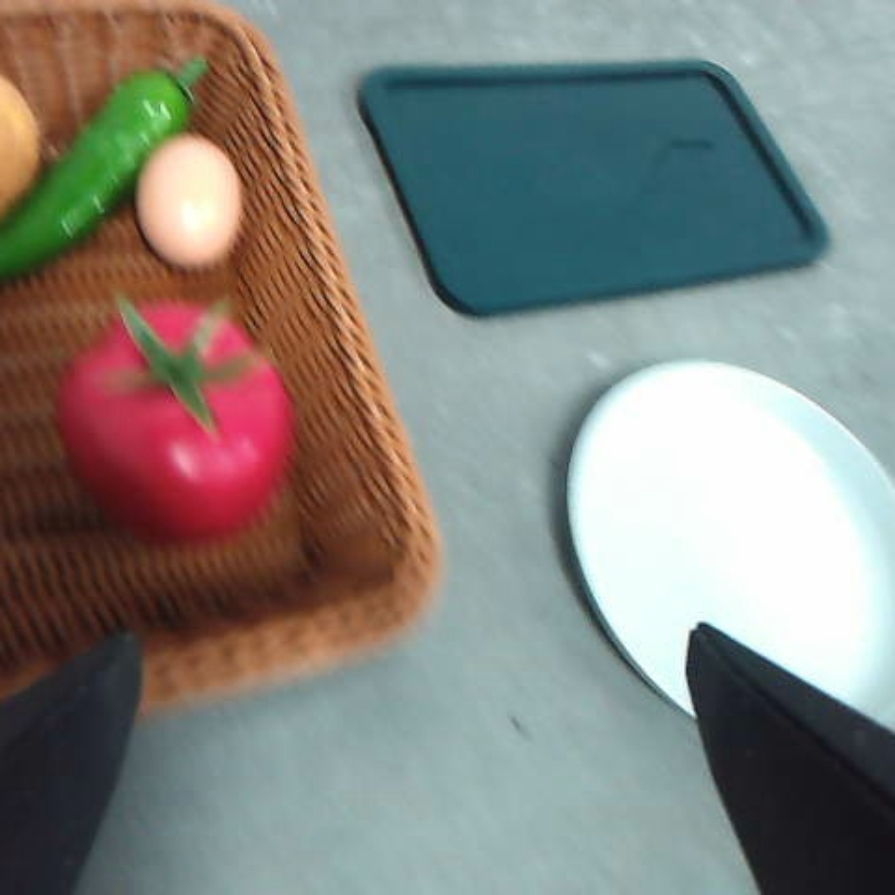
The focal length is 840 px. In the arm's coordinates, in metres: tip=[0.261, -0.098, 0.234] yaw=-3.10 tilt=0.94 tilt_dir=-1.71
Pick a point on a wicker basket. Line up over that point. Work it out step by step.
Wicker basket: at (368, 450)
Spot straight below the gripper: (282, 846)
Error right in the picture ≈ 0.015 m
Error up in the picture ≈ 0.126 m
Picture right, in the arm's axes = (cos(yaw), sin(yaw)) = (cos(-3.10), sin(-3.10)) = (-0.999, -0.042)
Picture up, in the arm's axes = (-sin(yaw), cos(yaw)) = (0.042, -0.999)
Move = error right × picture right + error up × picture up = 0.015 × (-0.999, -0.042) + 0.126 × (0.042, -0.999) = (-0.010, -0.127) m
Target = tip + move = (0.261, -0.098) + (-0.010, -0.127) = (0.251, -0.225) m
Length of the move = √((-0.010)² + (-0.127)²) = 0.127 m
Lined up already (within 0.02 m)? 0.127 ≥ 0.02, so no
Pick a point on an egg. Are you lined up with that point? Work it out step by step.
Egg: at (189, 204)
Spot straight below the gripper: (282, 846)
Error right in the picture ≈ -0.063 m
Error up in the picture ≈ 0.235 m
Picture right, in the arm's axes = (cos(yaw), sin(yaw)) = (cos(-3.10), sin(-3.10)) = (-0.999, -0.042)
Picture up, in the arm's axes = (-sin(yaw), cos(yaw)) = (0.042, -0.999)
Move = error right × picture right + error up × picture up = -0.063 × (-0.999, -0.042) + 0.235 × (0.042, -0.999) = (0.073, -0.232) m
Target = tip + move = (0.261, -0.098) + (0.073, -0.232) = (0.334, -0.330) m
Length of the move = √(0.073² + (-0.232)²) = 0.243 m
Lined up (within 0.02 m)? 0.243 ≥ 0.02, so no
